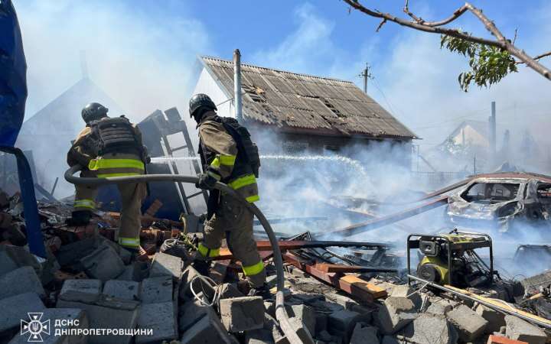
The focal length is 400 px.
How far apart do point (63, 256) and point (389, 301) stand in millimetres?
2818

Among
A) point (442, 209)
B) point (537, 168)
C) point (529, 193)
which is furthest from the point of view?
point (537, 168)

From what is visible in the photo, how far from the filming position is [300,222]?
29.0 ft

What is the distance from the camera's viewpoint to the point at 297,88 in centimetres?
1848

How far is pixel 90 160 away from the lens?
13.6 feet

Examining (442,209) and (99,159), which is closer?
(99,159)

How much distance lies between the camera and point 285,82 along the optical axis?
724 inches

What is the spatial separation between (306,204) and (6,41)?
9042 mm

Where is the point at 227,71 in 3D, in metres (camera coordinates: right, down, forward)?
(-1.97, -4.14, 16.27)

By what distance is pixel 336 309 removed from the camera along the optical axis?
340 centimetres

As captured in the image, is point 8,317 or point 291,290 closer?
point 8,317

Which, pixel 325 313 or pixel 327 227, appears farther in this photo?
pixel 327 227

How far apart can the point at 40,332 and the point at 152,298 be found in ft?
2.78

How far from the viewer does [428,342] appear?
2982 mm

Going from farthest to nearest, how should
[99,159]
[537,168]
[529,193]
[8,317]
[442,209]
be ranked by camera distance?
[537,168], [442,209], [529,193], [99,159], [8,317]

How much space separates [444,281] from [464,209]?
3883mm

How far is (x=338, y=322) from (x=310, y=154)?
12.1 meters

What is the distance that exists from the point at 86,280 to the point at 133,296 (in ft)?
1.11

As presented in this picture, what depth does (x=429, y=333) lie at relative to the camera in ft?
9.93

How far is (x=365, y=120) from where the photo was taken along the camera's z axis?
1828 cm

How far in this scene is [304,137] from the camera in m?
15.1

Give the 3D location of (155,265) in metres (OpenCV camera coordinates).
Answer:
(-1.01, 0.79, 3.32)

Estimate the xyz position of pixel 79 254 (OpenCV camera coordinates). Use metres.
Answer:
(-1.72, 0.72, 3.46)
